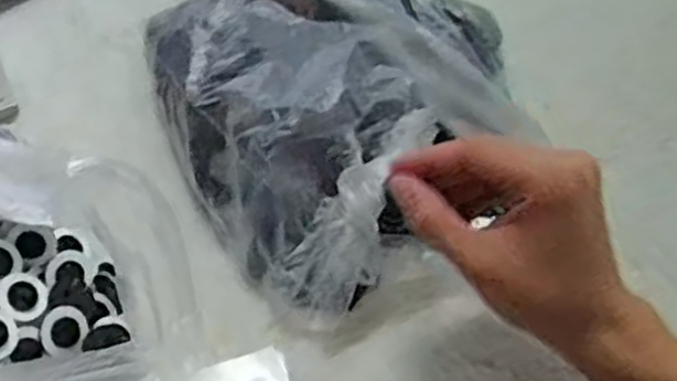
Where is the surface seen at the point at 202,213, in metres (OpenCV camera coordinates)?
(-0.088, 0.015, 0.532)

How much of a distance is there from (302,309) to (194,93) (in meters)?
0.17

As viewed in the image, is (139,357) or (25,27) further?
(25,27)

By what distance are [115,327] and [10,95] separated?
0.814ft

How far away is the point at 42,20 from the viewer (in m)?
0.67

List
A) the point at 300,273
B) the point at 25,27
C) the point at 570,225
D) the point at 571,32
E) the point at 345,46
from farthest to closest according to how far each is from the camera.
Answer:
1. the point at 571,32
2. the point at 25,27
3. the point at 345,46
4. the point at 300,273
5. the point at 570,225

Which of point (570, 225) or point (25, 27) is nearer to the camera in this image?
point (570, 225)

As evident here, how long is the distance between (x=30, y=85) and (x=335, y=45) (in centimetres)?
24.3

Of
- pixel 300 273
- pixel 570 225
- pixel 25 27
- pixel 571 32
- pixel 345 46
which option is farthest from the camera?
pixel 571 32

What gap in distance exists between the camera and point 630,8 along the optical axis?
725 mm

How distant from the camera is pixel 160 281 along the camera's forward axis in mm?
428

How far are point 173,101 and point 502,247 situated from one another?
258 mm

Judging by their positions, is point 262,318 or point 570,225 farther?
point 262,318

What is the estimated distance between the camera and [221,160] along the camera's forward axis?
53.4cm

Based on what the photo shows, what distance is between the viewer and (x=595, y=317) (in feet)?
1.33

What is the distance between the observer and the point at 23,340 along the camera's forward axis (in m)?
0.42

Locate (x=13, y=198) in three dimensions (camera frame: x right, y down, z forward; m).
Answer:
(-0.161, 0.004, 0.400)

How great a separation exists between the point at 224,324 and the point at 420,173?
0.16 metres

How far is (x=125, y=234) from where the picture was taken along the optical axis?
0.42 m

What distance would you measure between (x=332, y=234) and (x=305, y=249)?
0.063 ft

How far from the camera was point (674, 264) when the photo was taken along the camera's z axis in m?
0.53

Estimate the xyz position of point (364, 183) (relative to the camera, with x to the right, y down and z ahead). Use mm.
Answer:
(14, -4, 470)

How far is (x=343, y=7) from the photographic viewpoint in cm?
58.1
